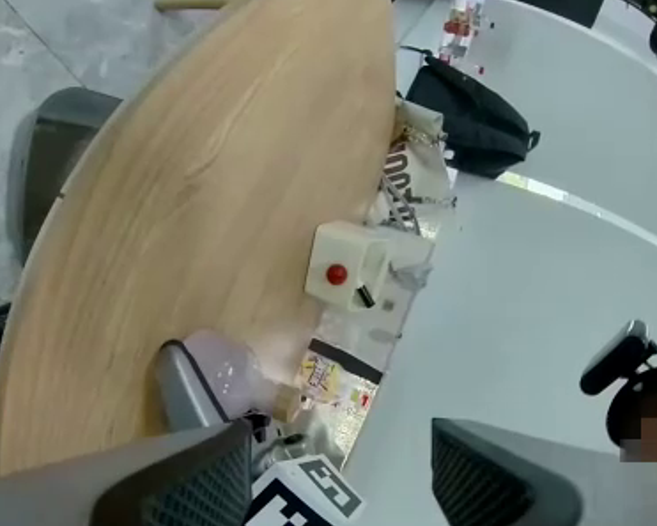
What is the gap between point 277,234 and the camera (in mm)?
312

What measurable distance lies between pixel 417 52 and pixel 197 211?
1169 mm

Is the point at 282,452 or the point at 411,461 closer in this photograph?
the point at 282,452

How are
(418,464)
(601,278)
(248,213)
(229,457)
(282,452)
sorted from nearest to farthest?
(229,457)
(282,452)
(248,213)
(418,464)
(601,278)

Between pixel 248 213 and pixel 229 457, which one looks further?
pixel 248 213

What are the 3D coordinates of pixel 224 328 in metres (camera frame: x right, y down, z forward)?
(-0.111, 0.067, 0.269)

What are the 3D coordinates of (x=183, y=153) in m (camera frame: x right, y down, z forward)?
(-0.099, -0.075, 0.168)

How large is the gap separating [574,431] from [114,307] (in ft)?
3.426

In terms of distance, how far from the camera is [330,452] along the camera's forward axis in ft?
1.978

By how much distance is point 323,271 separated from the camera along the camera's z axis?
0.414m

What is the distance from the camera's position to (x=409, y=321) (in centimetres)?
76.9

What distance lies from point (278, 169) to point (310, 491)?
0.914 ft

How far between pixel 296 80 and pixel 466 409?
2.678 ft

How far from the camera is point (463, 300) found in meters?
0.762

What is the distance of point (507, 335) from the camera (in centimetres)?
68.3

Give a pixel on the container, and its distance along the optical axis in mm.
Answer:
[218, 369], 212 mm

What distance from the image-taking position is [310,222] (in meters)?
0.381

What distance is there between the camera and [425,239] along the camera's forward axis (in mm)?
637
